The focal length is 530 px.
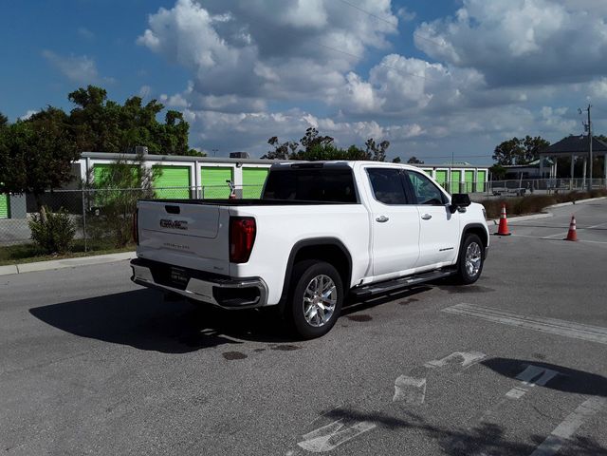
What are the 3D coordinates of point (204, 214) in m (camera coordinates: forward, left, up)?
(5.18, 0.98, 0.14)

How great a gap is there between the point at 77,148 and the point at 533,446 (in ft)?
51.2

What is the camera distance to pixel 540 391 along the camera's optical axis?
4.34 metres

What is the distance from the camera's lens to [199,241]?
5.28 metres

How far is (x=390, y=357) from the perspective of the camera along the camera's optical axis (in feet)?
16.9

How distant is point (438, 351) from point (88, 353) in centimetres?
353

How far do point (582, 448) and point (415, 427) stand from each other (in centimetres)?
107

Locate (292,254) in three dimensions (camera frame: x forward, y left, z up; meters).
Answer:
(5.29, 0.11, -0.26)

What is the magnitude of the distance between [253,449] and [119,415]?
3.80 feet

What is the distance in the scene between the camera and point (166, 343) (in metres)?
5.61

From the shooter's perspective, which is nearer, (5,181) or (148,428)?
(148,428)

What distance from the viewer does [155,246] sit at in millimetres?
5930

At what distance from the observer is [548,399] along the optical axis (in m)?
4.20

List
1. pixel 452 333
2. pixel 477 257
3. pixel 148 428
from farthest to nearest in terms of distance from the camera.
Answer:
pixel 477 257
pixel 452 333
pixel 148 428

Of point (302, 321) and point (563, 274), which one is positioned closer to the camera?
point (302, 321)

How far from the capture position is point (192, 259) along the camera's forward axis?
212 inches

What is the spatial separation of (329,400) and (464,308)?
3.58 m

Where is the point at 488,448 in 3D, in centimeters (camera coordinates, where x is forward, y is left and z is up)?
(346, -122, -145)

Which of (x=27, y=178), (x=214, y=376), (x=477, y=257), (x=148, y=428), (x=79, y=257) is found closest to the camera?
(x=148, y=428)

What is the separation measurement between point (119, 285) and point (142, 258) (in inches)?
123

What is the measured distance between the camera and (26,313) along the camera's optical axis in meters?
6.97

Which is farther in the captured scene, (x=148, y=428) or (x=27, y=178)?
(x=27, y=178)

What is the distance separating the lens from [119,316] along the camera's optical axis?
6.72 meters
